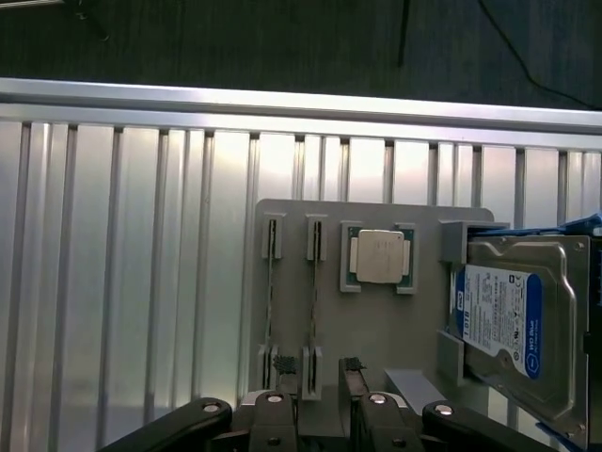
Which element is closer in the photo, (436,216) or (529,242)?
(529,242)

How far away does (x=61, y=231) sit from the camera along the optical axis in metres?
0.318

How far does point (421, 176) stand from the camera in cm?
32.8

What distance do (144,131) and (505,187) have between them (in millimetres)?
325

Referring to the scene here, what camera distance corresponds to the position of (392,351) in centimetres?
31.5

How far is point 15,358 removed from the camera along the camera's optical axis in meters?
0.314

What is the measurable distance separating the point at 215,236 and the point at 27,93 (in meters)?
0.206

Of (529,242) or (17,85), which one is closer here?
(529,242)

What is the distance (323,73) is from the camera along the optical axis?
119.5 centimetres

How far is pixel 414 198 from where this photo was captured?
327 mm

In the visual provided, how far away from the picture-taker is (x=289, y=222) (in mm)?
317

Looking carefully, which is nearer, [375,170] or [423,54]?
[375,170]

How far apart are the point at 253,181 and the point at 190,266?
0.093 m

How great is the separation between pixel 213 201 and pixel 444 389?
0.256 m

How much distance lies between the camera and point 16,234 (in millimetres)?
318

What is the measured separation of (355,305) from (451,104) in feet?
0.654

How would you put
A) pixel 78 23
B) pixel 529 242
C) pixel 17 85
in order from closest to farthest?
pixel 529 242, pixel 17 85, pixel 78 23

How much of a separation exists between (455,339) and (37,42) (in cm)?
147.5

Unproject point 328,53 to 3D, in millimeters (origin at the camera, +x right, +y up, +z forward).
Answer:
(93, 577, 1201)

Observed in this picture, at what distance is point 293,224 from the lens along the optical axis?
31.7 cm

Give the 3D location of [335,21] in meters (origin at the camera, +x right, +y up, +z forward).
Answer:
(0.115, 0.687, 1.209)

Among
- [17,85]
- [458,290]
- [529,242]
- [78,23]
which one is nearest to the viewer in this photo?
[529,242]

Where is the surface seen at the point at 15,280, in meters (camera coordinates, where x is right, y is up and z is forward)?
(-0.245, -0.043, 0.315)
